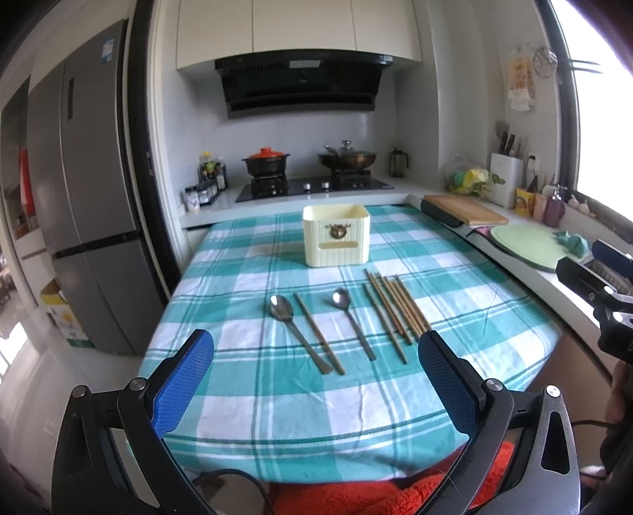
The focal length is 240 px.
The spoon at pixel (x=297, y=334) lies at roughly 0.418 metres from the camera.
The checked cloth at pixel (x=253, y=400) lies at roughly 0.296 metres from the camera.
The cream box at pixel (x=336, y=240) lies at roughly 0.580 metres from the camera.
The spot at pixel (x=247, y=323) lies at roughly 0.445 metres from the camera.
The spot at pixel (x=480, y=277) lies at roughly 0.519 metres from the camera.
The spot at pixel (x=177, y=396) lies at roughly 0.072 metres from the camera.
